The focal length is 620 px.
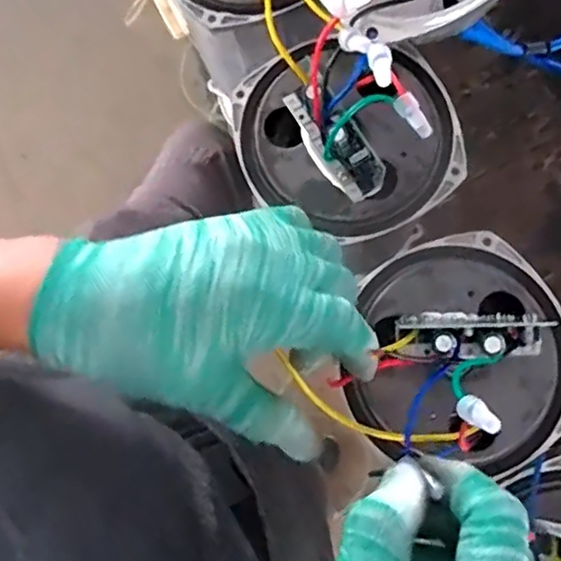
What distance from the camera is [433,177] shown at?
1.202 feet

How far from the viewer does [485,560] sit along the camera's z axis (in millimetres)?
224

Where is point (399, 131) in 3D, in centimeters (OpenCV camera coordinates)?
(7.4, -9.3, 37.3)

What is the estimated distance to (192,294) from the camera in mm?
266

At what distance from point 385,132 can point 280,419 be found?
0.608ft

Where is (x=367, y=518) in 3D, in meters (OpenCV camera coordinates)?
(0.034, 0.090, 0.240)

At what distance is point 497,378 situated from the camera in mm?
339

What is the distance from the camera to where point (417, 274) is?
1.168ft

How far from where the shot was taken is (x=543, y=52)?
0.475 m

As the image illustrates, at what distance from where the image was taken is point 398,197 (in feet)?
1.199

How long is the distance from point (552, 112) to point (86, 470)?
0.529 metres

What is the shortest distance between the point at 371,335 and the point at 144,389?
10.5 cm

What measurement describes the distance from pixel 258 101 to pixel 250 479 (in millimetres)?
238

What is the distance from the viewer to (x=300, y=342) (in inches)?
10.88

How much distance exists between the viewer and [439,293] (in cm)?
35.2

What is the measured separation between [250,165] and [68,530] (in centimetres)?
21.6

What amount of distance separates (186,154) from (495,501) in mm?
573

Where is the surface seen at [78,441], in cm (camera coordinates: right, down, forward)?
(-9.2, 7.4, 30.7)
